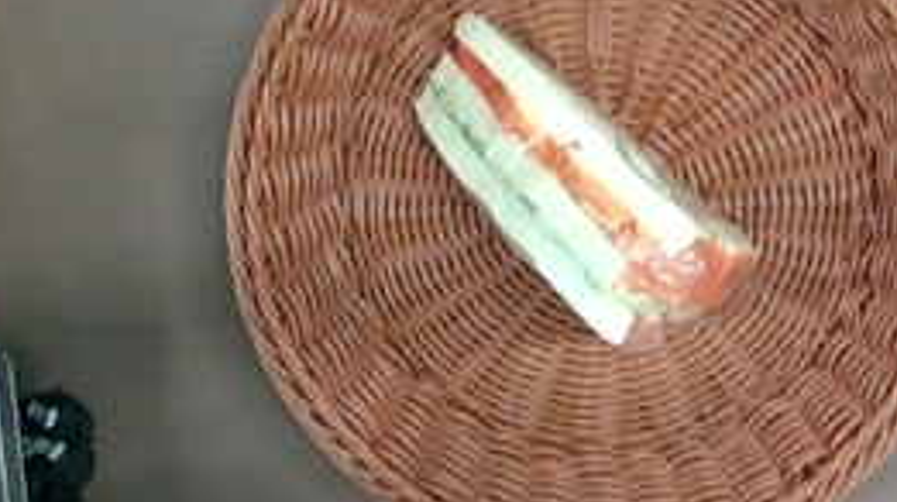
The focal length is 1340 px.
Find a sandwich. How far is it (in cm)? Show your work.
Pixel: (575, 187)
Endpoints: (515, 249), (617, 128)
Span in the image = sqrt((617 - 515)**2 + (249 - 128)**2) = 158 px
True span ~ 5.6 cm
Depth = focal length * true span / span in the image = 1340 * 5.6 / 158 = 47.5 cm
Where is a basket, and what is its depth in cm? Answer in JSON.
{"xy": [819, 56], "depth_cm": 54.3}
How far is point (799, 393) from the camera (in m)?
0.559
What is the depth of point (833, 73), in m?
0.544
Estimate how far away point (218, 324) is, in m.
0.578
